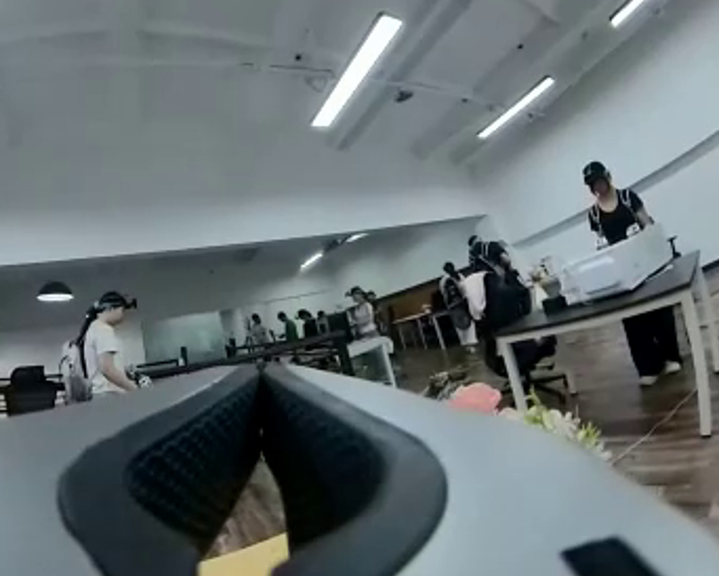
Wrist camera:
the depth at the spot at pixel x=146, y=293?
A: 16.1 feet B: 8.4 feet

A

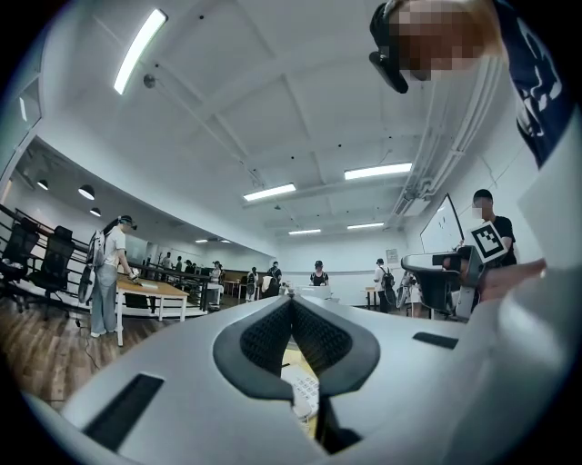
the depth at the spot at pixel x=175, y=192?
A: 18.9 feet B: 8.5 feet C: 12.7 feet D: 28.3 feet

B

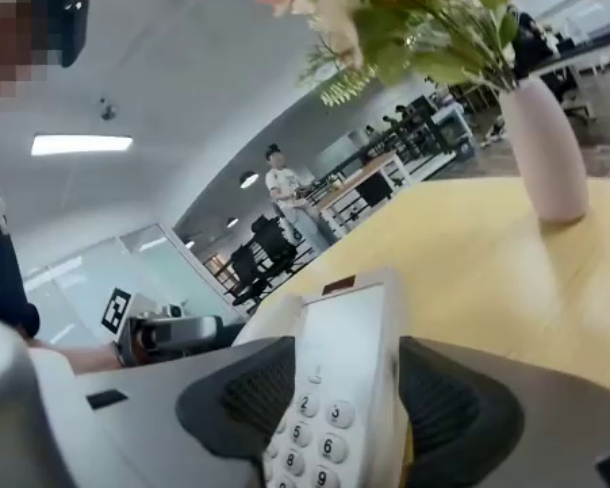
the depth at the spot at pixel x=448, y=321?
A: 0.3 feet B: 0.2 feet C: 0.5 feet D: 0.1 feet

C

